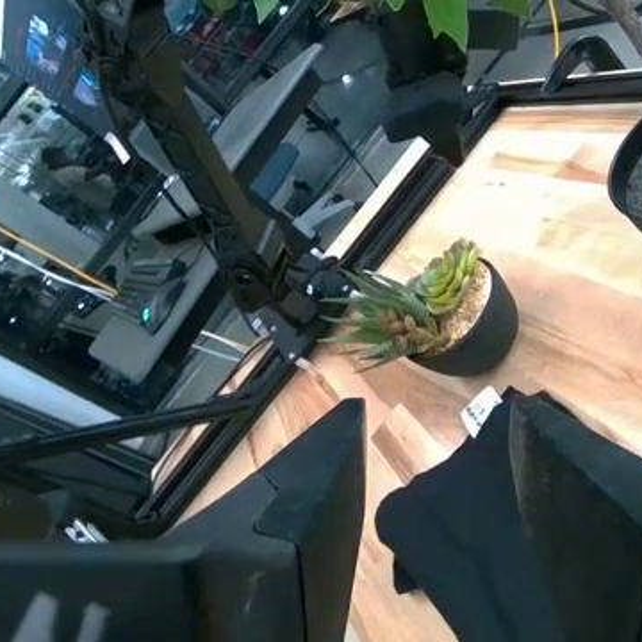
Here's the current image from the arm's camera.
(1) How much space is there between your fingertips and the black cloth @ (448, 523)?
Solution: 31 centimetres.
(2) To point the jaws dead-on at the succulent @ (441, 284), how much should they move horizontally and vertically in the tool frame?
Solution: Right by 3 centimetres, down by 8 centimetres.
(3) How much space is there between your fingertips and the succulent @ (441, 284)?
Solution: 36 centimetres.
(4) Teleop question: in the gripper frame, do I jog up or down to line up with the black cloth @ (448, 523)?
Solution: Down.
